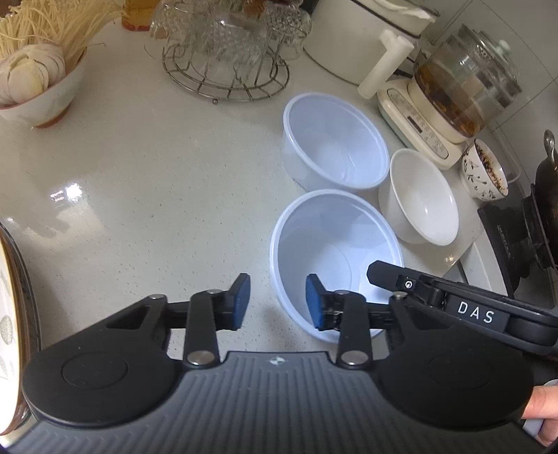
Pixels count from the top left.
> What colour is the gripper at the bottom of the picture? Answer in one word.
Black
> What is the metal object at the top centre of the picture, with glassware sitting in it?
A wire rack
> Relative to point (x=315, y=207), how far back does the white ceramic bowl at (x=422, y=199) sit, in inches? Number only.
3.6
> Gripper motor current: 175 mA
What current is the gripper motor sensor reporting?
The gripper motor current is 175 mA.
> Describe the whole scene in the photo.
A dark gripper reaches over a pale, shiny countertop towards a group of light-coloured bowls. Glassware sits in a wire rack at the top, and kitchen items, including a glass container on a white base, stand on the right. A bowl holding pale, noodle-like strands is in the upper left corner.
